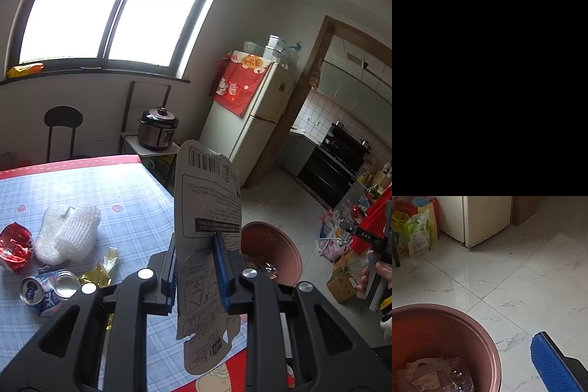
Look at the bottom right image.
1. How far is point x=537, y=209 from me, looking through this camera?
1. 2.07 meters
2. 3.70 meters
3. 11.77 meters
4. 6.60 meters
1.
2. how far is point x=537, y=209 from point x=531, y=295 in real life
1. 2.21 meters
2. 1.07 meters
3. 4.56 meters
2.
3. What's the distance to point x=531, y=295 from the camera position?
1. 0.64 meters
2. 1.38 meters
2.
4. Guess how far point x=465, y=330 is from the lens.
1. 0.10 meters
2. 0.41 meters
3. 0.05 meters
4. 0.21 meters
2.
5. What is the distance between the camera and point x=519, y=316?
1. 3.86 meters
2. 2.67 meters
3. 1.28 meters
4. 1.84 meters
3.
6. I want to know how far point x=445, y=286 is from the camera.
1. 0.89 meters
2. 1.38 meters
2.
